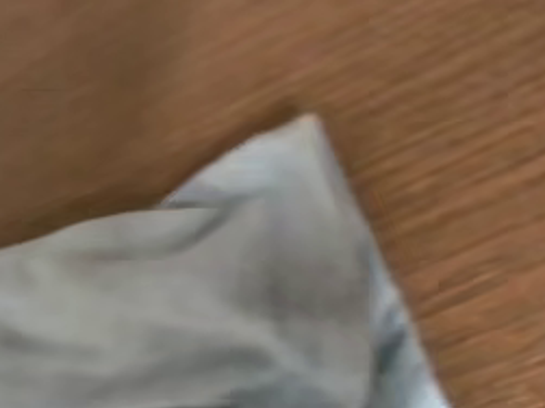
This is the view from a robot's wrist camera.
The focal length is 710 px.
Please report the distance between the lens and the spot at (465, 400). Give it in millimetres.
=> 129
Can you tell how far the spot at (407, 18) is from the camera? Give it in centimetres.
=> 14.6
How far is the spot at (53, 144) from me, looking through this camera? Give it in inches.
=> 6.4
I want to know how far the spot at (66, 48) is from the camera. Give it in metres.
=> 0.168
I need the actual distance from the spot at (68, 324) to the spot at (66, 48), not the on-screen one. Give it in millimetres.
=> 66
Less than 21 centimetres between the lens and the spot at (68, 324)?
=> yep
